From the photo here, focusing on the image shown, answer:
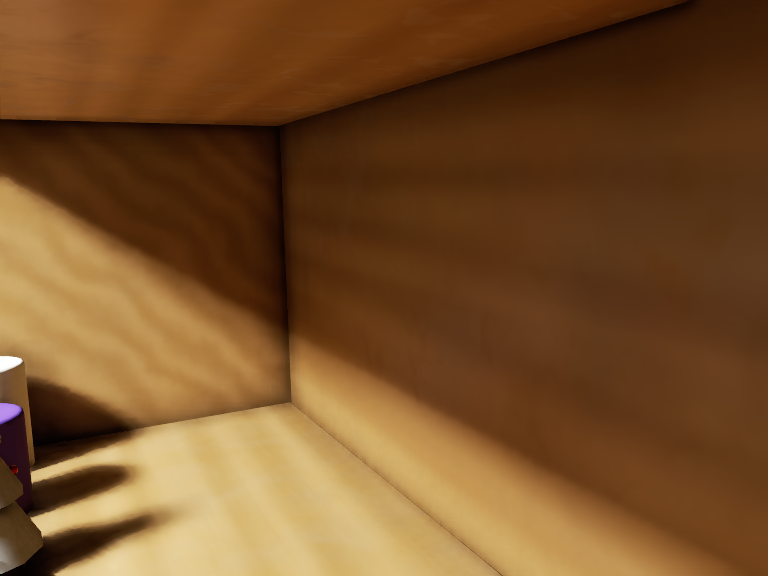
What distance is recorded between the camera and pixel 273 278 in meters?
0.71

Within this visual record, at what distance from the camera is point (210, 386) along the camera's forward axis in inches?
27.38

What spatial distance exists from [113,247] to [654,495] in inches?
20.85

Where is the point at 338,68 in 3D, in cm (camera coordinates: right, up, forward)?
(-2.6, 12.5, 37.6)

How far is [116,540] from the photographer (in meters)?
0.45

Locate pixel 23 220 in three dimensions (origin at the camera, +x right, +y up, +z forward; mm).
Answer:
(-327, 61, 598)

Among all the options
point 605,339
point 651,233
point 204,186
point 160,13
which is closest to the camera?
point 160,13

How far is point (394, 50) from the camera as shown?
33.1cm

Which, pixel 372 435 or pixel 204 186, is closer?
pixel 372 435

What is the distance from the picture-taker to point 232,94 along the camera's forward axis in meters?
0.47

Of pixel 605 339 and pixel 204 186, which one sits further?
pixel 204 186

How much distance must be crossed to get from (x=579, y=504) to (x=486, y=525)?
0.09 m

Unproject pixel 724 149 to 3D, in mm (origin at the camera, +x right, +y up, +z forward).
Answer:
(128, 52, 247)

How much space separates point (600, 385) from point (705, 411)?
0.06m

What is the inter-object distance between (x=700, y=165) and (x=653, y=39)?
5.8 cm

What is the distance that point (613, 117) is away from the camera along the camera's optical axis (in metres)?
0.29

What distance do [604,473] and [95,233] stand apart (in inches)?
20.10

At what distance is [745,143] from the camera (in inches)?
9.45

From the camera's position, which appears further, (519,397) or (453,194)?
(453,194)

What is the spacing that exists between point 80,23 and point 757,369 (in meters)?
0.30

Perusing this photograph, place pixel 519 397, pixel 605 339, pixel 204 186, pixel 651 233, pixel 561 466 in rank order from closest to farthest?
pixel 651 233
pixel 605 339
pixel 561 466
pixel 519 397
pixel 204 186

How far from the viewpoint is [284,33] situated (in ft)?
0.95

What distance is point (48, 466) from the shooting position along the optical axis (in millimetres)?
576
